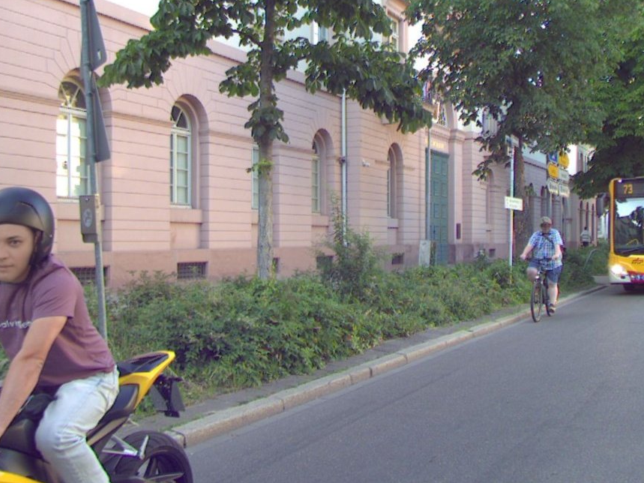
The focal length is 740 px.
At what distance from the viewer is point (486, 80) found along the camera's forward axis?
17.7 metres

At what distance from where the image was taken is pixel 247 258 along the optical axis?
18180 millimetres

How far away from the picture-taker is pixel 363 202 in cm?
2267

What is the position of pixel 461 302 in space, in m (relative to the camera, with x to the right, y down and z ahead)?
(2.40, 1.02, 13.06)

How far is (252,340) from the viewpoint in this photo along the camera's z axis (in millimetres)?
7583

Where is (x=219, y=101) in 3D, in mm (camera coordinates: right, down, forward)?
(-2408, -3145, 17270)

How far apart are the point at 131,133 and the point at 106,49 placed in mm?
9086

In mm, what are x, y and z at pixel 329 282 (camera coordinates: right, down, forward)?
(131, 718, 13559)

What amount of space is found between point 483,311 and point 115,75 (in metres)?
7.89

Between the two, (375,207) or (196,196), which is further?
(375,207)

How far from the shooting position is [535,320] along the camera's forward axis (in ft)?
43.8

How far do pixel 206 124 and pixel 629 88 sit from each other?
21899mm

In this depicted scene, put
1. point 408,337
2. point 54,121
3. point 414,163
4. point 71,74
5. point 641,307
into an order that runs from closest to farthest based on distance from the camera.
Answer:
point 408,337, point 54,121, point 71,74, point 641,307, point 414,163

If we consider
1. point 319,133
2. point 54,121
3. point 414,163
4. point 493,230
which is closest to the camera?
point 54,121

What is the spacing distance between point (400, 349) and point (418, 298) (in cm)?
307

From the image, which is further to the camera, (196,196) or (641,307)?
(196,196)

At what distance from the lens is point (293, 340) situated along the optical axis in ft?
26.0

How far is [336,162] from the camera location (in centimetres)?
2241

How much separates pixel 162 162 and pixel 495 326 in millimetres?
7552

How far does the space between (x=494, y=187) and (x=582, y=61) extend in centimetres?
1461

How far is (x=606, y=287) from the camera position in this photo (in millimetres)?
21511

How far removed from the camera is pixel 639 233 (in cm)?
2112

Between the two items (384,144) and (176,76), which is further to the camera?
(384,144)
